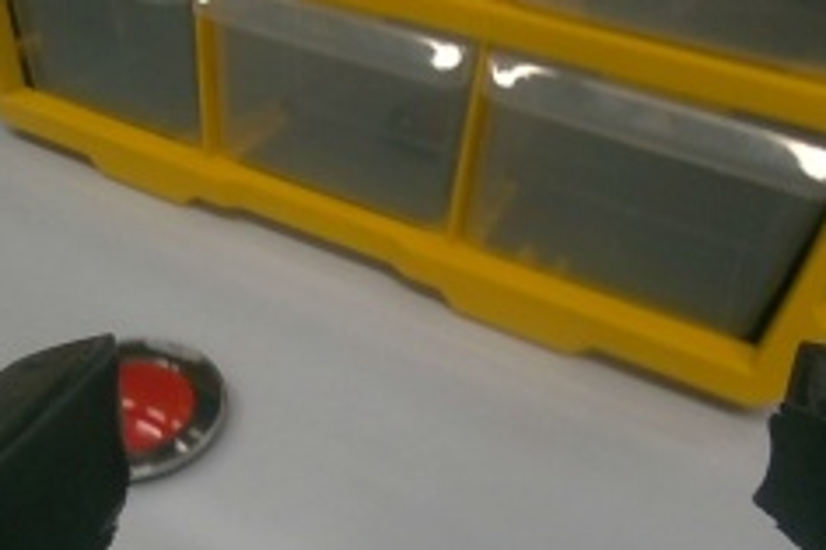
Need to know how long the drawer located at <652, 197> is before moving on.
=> Roughly 11.1 cm.
